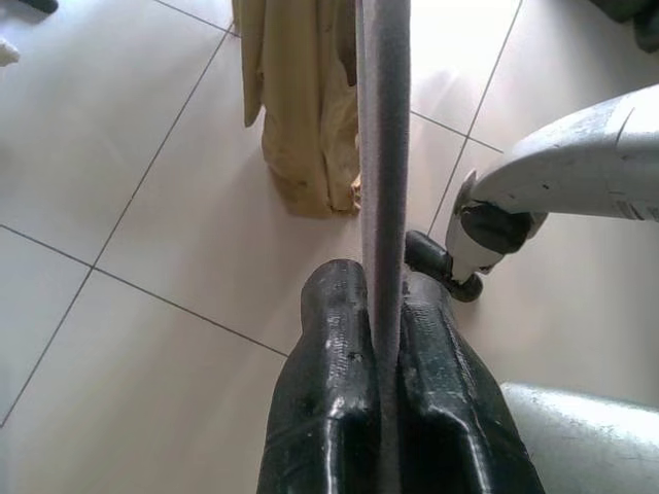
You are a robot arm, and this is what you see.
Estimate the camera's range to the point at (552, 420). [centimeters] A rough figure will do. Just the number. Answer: 22
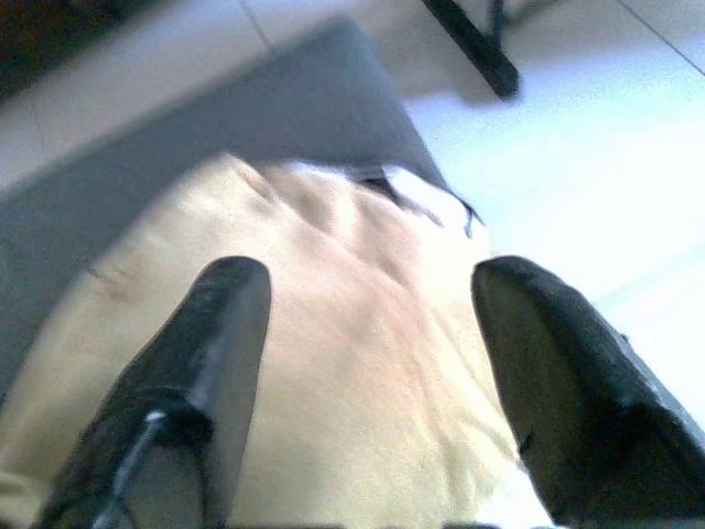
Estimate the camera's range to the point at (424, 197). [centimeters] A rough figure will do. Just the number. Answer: 28
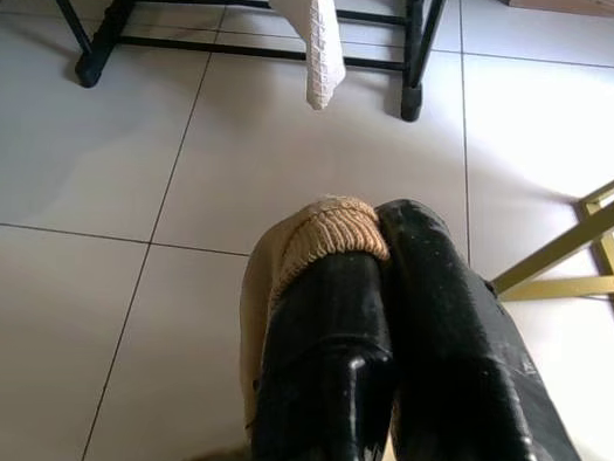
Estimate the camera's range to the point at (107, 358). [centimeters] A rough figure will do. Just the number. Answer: 73
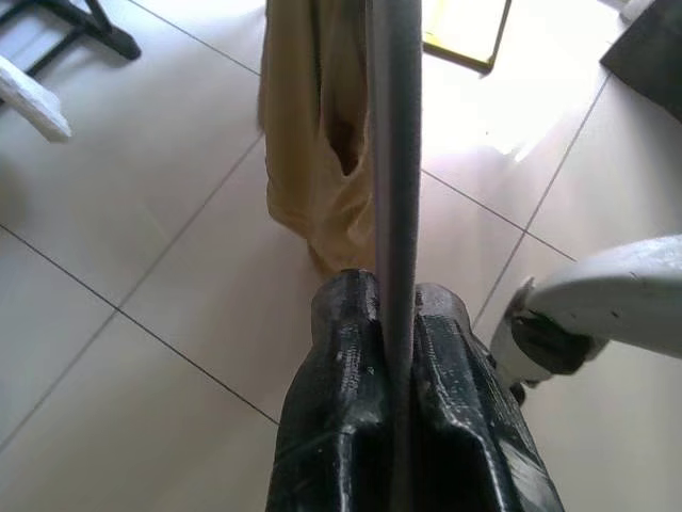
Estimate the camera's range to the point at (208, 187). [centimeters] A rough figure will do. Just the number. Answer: 86
